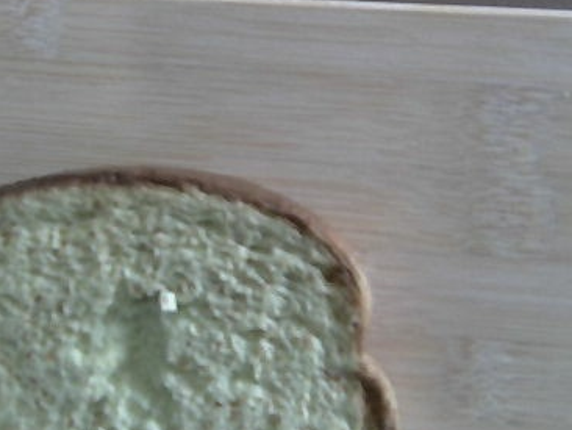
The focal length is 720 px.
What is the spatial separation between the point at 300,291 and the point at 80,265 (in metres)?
0.047

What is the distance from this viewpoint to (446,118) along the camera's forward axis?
0.160m

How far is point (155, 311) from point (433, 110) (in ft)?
0.245

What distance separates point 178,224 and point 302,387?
0.043m

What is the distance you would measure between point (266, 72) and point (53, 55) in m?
0.050

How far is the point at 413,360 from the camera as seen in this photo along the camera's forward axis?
16.9 centimetres

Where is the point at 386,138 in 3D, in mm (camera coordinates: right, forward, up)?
(23, 161, 17)

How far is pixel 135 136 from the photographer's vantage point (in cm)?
16.5

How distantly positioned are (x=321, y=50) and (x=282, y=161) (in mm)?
26

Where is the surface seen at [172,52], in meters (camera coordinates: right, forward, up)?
(-0.026, 0.162, 0.037)

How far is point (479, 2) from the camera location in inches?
6.75

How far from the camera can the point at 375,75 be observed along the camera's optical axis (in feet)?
0.522

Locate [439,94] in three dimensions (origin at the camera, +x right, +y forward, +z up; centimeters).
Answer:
(3.4, 15.9, 2.7)

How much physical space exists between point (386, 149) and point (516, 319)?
0.158ft

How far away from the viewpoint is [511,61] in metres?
0.157

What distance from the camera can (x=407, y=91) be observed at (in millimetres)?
159

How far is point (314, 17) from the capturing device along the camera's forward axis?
0.158 metres

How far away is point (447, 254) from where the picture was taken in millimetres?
164
